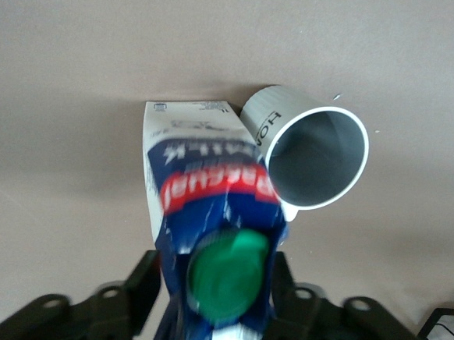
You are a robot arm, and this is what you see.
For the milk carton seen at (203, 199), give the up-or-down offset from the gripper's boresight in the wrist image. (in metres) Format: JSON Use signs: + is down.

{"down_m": -0.049}

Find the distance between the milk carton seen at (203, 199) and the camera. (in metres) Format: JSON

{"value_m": 0.133}

